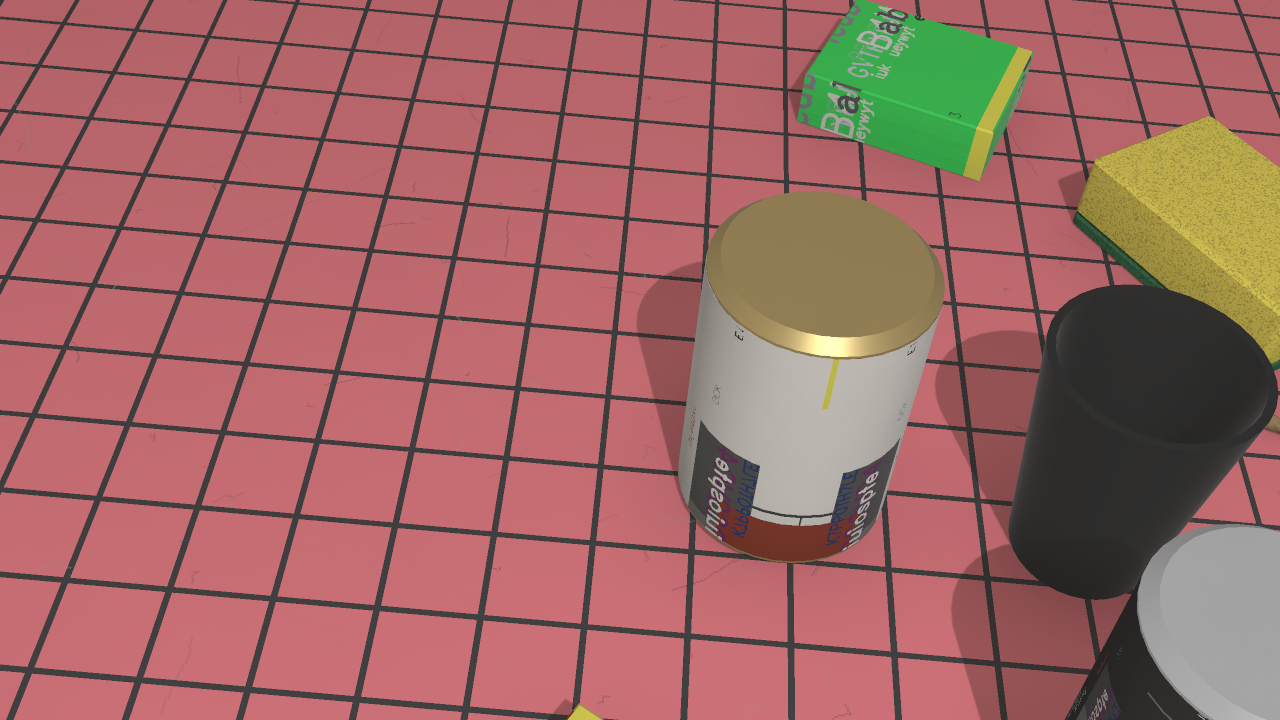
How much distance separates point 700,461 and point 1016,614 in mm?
120

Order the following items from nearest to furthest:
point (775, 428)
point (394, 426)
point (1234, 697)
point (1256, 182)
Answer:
point (1234, 697)
point (775, 428)
point (394, 426)
point (1256, 182)

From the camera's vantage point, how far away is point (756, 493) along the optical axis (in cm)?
48.3

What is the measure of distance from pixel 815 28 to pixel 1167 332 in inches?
12.04

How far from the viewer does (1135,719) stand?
366mm

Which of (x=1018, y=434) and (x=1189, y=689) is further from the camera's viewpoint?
(x=1018, y=434)

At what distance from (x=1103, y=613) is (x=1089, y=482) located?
0.221ft

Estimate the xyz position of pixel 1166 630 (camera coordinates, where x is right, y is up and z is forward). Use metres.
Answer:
(0.126, -0.065, 0.354)

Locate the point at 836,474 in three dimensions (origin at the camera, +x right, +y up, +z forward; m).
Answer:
(0.063, -0.037, 0.473)

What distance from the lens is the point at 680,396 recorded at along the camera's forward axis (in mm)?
561

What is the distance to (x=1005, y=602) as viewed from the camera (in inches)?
19.90

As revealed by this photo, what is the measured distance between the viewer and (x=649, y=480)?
0.53 m

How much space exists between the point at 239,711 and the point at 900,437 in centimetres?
22.7

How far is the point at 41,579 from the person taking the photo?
1.595 feet

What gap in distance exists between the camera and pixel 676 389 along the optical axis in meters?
0.56

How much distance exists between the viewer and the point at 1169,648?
13.85 inches

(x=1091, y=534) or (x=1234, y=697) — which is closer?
(x=1234, y=697)
